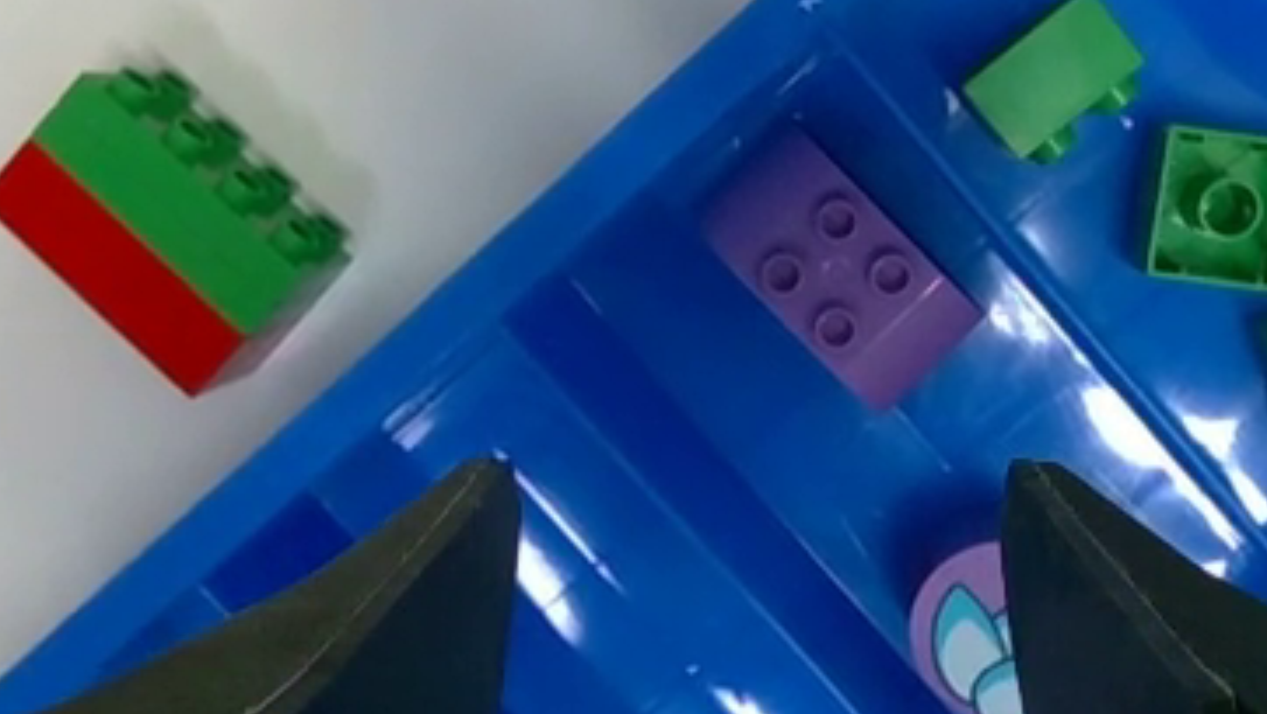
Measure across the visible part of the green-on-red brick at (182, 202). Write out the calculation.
Real span ≈ 5.0 cm
Edges: (90, 303), (245, 136)
Span in pixels = sqrt((245 - 90)^2 + (303 - 136)^2) = 228 px
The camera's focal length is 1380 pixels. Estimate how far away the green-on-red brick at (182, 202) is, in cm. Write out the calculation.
Depth = focal length * real span / span in pixels = 1380 * 5.0 / 228 = 30.3 cm
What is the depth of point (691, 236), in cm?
31.2
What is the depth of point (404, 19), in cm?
31.5
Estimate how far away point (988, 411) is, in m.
0.312
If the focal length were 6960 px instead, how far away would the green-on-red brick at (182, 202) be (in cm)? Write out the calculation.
Depth = focal length * real span / span in pixels = 6960 * 5.0 / 228 = 152.6 cm
